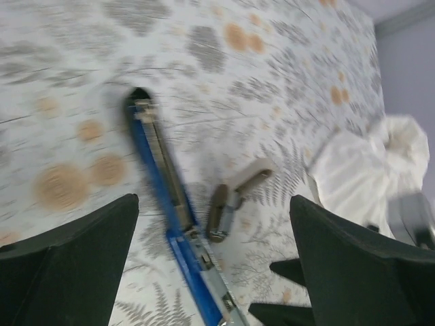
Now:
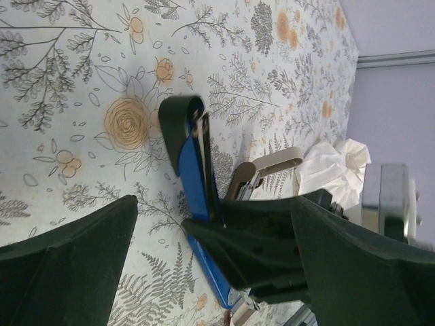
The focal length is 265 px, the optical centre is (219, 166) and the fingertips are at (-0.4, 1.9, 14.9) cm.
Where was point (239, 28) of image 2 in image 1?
[173, 62]
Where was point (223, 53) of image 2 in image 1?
[158, 91]
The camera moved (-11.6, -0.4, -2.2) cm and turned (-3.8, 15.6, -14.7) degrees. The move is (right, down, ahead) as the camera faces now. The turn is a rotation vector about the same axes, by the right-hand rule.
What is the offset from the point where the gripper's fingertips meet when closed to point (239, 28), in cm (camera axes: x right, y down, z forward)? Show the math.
Same point in image 1: (173, 62)
Lens distortion: small
Without the rotation = (173, 62) rotated by (3.8, -15.6, 14.7) degrees = (126, 13)
Disparity in x = 126 - 239 = -113 px
Pixels from centre = 126 - 219 = -93 px
Depth = (focal length × move right - pixels from centre × move ahead) / disparity = (265 × (-11.6) - (-93) × (-2.2)) / (-113) = (-3074 - 204.6) / (-113) = -3278.6 / (-113) = 29.0 cm
Right of the camera = (x - centre x) × depth / focal length = (239 - 219) × 29.0 / 265 = 2.2 cm
Down from the camera = (y - centre y) × depth / focal length = (28 - 166) × 29.0 / 265 = -15.1 cm
From the fingertips = (right, down, depth) - fingertips = (2.2, -15.1, 29.0) - (-0.4, 1.9, 14.9) = (2.6, -17.0, 14.1) cm
Between the fingers? no
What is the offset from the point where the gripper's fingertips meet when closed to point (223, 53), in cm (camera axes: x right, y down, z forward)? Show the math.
Same point in image 1: (158, 91)
Lens distortion: small
Without the rotation = (158, 91) rotated by (3.8, -15.6, 14.7) degrees = (100, 38)
Disparity in x = 100 - 223 = -123 px
Pixels from centre = 100 - 219 = -119 px
Depth = (focal length × move right - pixels from centre × move ahead) / disparity = (265 × (-11.6) - (-119) × (-2.2)) / (-123) = (-3074 - 261.8) / (-123) = -3335.8 / (-123) = 27.1 cm
Right of the camera = (x - centre x) × depth / focal length = (223 - 219) × 27.1 / 265 = 0.4 cm
Down from the camera = (y - centre y) × depth / focal length = (53 - 166) × 27.1 / 265 = -11.6 cm
From the fingertips = (right, down, depth) - fingertips = (0.4, -11.6, 27.1) - (-0.4, 1.9, 14.9) = (0.8, -13.5, 12.2) cm
Between the fingers? no
